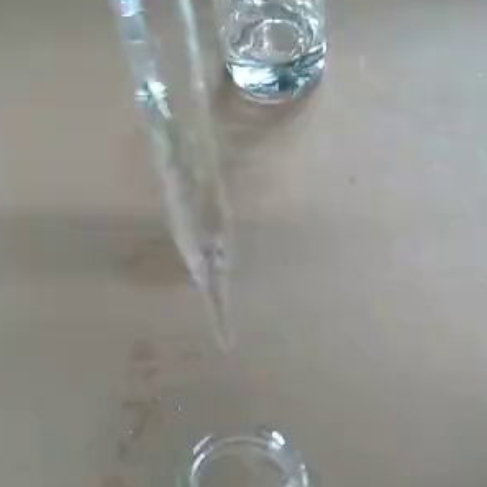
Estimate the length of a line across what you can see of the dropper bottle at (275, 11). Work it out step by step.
True span ≈ 5.6 cm
Endpoints: (216, 19), (324, 6)
Span in the image = sqrt((324 - 216)^2 + (19 - 6)^2) = 109 px
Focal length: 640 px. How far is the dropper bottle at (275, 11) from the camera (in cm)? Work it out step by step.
Distance = focal length * true span / span in the image = 640 * 5.6 / 109 = 32.9 cm
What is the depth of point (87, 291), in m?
0.32
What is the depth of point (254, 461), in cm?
14.0
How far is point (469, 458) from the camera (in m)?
0.27
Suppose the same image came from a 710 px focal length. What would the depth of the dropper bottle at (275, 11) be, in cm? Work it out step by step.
Distance = focal length * true span / span in the image = 710 * 5.6 / 109 = 36.5 cm
